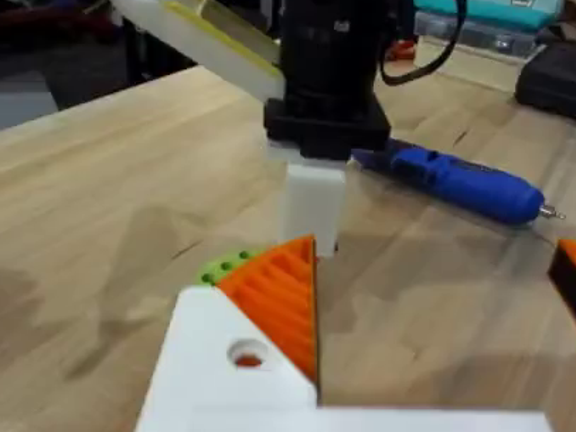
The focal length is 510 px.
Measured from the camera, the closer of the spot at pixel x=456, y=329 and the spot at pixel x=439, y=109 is the spot at pixel x=456, y=329.
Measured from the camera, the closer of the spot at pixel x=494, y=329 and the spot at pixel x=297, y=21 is the spot at pixel x=297, y=21.
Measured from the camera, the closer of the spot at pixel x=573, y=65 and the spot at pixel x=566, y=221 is the spot at pixel x=566, y=221.
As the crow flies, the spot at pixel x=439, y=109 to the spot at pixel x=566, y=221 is 297 millimetres.
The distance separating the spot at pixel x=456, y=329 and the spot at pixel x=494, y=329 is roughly 31 millimetres.
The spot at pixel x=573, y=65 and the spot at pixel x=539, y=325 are 577 millimetres apart.
